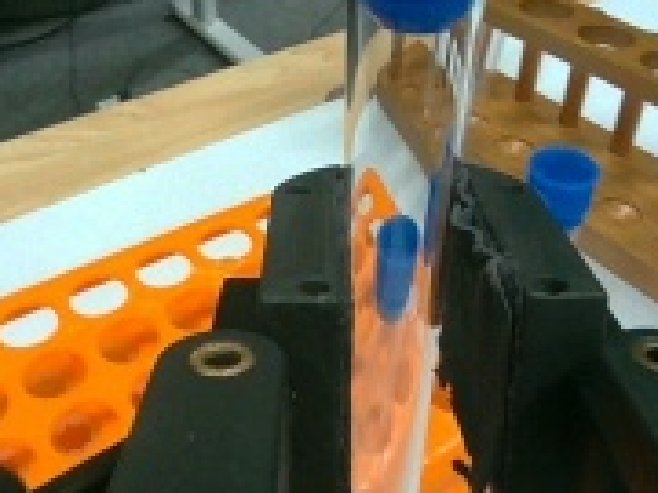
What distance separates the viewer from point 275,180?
0.378 meters

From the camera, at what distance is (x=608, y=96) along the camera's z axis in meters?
0.442

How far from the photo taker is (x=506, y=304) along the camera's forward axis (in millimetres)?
75

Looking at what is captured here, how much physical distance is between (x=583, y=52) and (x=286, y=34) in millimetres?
1690

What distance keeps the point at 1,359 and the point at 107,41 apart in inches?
68.67

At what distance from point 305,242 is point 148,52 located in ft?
5.983

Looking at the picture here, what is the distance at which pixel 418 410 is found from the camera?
0.098m

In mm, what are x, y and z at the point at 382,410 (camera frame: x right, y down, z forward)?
(6, 20, 97)

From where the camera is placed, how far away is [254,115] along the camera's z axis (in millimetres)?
460

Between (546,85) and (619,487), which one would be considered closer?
(619,487)

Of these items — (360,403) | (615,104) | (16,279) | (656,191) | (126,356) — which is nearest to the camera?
(360,403)

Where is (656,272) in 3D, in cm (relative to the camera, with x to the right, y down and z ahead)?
(12.8, 1.0, 31.3)

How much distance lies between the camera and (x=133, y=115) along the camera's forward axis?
1.508 ft

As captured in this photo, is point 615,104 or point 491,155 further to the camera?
point 615,104

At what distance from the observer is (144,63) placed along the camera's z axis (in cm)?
176.2

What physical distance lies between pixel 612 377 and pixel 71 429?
0.176 m

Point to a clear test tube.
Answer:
(396, 136)

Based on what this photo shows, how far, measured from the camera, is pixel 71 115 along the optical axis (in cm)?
159.9
